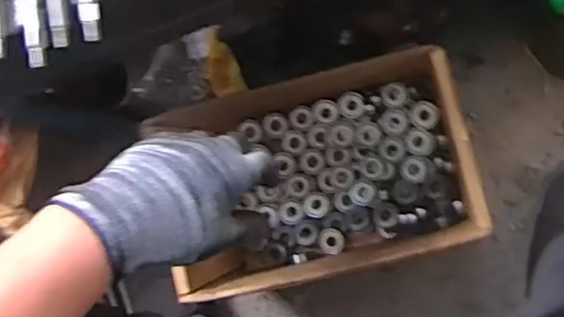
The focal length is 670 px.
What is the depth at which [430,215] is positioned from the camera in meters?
0.74

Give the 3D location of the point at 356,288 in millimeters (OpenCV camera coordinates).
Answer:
(92, 159, 824)

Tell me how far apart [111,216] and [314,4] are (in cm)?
42.0

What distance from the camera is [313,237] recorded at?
0.79 m

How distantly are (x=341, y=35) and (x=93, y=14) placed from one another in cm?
42.6

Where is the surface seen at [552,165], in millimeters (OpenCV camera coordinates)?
(321, 9, 772)

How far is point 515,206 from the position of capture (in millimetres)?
778

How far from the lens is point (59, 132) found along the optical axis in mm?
744

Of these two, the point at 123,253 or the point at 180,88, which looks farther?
the point at 180,88

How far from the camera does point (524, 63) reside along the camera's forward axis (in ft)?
2.52

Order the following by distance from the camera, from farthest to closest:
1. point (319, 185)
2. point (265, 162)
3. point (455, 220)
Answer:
point (319, 185), point (455, 220), point (265, 162)

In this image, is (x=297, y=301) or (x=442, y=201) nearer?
(x=442, y=201)

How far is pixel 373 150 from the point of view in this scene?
2.569 feet

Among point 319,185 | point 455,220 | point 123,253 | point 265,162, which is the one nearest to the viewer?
point 123,253

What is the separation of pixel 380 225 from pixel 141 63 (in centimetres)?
31.9

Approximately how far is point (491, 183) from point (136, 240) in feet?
1.64

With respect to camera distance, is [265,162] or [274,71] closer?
[265,162]

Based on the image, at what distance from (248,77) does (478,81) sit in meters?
0.28

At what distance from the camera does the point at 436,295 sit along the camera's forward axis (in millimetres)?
802

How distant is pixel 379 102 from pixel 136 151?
1.233 feet

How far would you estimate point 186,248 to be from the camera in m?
0.44

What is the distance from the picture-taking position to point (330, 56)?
819 mm

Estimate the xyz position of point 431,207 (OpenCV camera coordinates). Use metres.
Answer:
(0.169, 0.056, 0.745)
